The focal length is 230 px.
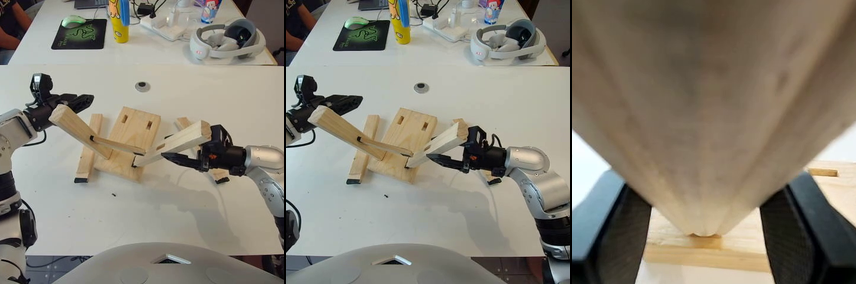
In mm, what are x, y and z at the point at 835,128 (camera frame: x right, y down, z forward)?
(28, -3, 56)

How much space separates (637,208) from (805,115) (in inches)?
2.19

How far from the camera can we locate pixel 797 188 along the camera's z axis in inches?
2.75

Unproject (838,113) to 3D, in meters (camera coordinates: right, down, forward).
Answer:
(0.027, -0.006, 0.052)

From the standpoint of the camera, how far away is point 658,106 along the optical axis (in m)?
0.05

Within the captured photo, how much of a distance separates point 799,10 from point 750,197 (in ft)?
0.17

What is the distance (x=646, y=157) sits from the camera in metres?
0.06

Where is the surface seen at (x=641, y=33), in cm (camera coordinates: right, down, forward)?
(-1.2, -1.8, 3.9)

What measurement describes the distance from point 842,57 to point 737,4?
0.02 meters

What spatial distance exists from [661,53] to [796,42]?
0.077ft

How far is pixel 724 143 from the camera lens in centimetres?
5.7

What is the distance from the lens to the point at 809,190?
0.07 m

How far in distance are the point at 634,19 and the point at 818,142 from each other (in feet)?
0.16

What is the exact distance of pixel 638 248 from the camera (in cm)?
7.4

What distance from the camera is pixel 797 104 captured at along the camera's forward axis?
5.0cm

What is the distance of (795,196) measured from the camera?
6.8cm

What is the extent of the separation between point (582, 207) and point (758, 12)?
0.205 feet

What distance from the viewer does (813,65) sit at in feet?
0.15
